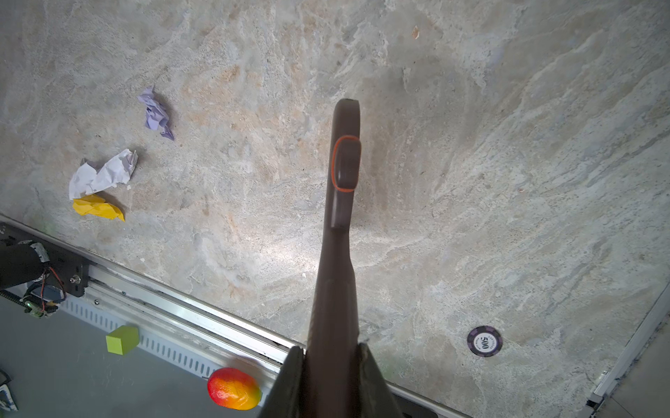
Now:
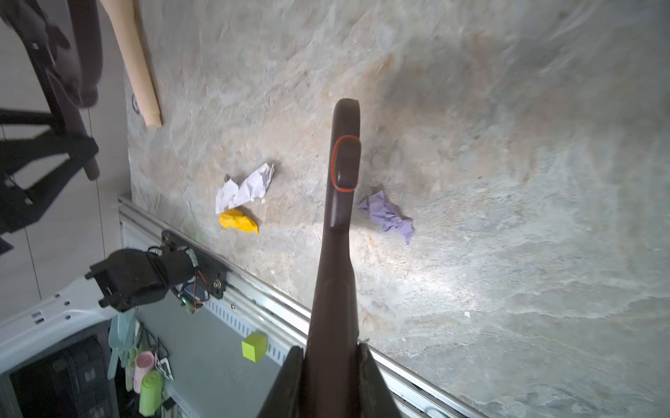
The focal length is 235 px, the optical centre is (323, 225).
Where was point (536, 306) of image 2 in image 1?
hidden
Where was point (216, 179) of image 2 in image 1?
[71, 163]
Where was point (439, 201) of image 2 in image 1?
[280, 186]
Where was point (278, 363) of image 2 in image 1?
[154, 353]
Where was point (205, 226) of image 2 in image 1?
[58, 215]
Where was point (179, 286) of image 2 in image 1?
[22, 289]
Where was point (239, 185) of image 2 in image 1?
[97, 170]
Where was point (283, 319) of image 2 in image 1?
[158, 307]
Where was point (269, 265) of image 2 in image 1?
[138, 253]
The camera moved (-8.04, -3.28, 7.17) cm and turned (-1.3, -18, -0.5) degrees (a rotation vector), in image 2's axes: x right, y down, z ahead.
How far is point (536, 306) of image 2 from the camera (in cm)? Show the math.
Same point in image 1: hidden, so can't triangulate
Estimated depth: about 22.6 cm
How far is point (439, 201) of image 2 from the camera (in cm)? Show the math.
Same point in image 1: (280, 186)
Lens distortion: small
Corrected for the turn = (280, 186) rotated by (1.3, 18, 0.5) degrees = (355, 181)
Disparity in x = 355 - 439 = -84 px
Pixels from centre = 355 - 323 = 32 px
Depth = (focal length * move right - pixels from centre * move ahead) / disparity = (235 * (-8.04) - 32 * 7.17) / (-84) = (-1889.4 - 229.44) / (-84) = -2118.84 / (-84) = 25.2 cm
